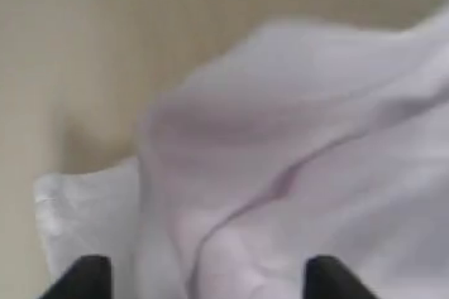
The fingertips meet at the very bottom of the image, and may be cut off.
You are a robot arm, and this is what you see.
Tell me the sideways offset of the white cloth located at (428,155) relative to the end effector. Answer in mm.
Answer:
84 mm to the right
